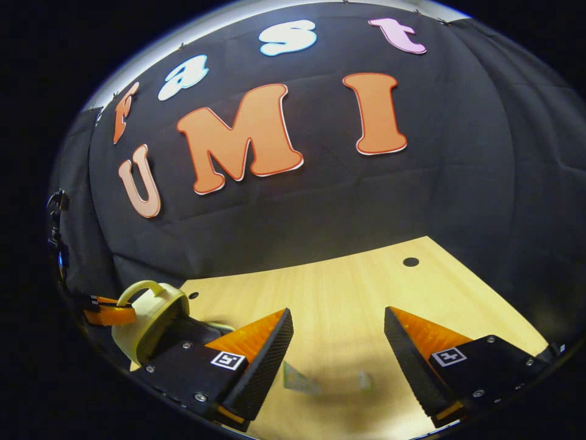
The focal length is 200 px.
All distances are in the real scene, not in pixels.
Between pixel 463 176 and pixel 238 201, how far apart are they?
807mm

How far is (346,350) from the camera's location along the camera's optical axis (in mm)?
317

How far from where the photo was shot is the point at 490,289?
275 millimetres

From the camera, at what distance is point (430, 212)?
60.0 centimetres

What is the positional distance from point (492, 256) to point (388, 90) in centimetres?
80.5

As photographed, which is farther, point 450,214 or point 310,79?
point 450,214

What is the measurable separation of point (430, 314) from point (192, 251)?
832mm

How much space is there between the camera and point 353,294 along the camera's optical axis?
49.0 centimetres

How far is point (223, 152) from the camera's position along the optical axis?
1.734 feet

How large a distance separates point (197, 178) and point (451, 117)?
2.856 ft

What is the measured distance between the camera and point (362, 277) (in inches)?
21.62

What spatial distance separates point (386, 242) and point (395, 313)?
61.9 centimetres

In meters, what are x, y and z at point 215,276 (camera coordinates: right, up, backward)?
(-0.351, -0.272, -0.792)

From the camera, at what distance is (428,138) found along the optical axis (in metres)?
0.469

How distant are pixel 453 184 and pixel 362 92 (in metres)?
0.491

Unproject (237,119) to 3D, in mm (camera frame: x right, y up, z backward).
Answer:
(-172, 319, -480)

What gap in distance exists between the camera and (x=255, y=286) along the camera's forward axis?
0.669 m

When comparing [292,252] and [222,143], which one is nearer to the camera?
[222,143]

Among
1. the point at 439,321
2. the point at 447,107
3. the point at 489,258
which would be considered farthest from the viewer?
the point at 489,258

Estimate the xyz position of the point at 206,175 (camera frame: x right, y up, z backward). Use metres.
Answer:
(-0.277, 0.155, -0.565)

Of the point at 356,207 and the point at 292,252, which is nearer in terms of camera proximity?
the point at 356,207

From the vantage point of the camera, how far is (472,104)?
35.4 cm

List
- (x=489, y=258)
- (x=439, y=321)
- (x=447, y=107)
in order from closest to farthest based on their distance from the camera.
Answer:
(x=439, y=321) < (x=447, y=107) < (x=489, y=258)
